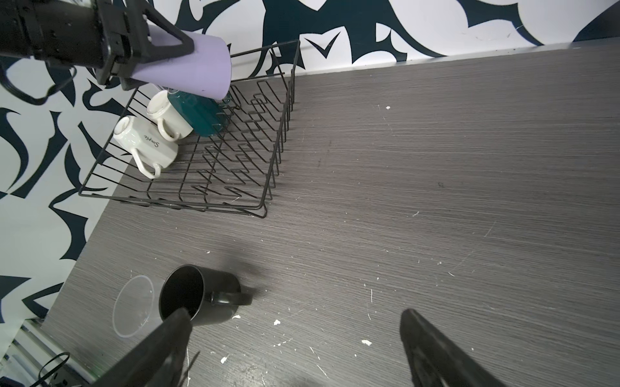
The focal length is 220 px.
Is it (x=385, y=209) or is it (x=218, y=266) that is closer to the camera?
(x=385, y=209)

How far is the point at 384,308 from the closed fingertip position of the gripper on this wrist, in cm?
26.3

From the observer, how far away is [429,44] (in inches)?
17.72

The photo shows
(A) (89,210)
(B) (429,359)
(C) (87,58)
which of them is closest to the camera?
(B) (429,359)

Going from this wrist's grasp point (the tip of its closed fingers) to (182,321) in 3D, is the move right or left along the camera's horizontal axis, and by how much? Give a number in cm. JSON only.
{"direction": "left", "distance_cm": 4.7}

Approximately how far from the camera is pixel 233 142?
54.0 centimetres

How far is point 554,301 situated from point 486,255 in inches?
2.86

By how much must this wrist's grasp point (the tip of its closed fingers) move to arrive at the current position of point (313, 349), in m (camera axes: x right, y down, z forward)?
(0.018, 0.160, 0.223)

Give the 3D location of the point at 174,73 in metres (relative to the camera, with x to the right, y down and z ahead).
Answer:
(-0.166, -0.153, 0.291)

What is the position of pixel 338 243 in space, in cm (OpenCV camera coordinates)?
(6.6, 7.6, 36.3)

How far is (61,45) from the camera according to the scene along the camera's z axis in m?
0.220

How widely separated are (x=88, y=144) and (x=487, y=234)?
91.3 cm

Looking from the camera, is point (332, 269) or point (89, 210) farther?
point (89, 210)

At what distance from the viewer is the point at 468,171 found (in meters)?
0.341

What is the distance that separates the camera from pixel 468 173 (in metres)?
0.339

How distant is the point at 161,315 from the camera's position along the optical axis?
309mm

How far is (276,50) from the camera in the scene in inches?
21.76

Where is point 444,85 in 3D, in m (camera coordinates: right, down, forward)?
(0.279, -0.196, 0.415)

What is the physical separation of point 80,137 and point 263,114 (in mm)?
501

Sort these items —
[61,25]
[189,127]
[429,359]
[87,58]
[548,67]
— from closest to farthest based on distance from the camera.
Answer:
[429,359]
[61,25]
[87,58]
[548,67]
[189,127]

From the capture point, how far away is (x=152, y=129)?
0.488m

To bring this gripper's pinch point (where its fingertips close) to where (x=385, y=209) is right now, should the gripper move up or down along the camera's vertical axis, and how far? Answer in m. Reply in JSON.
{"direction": "up", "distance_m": 0.029}

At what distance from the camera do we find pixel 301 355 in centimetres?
31.9

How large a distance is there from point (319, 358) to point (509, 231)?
0.308 meters

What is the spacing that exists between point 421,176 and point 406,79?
0.214 meters

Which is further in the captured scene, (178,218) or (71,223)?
(71,223)

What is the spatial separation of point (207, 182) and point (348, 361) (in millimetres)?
430
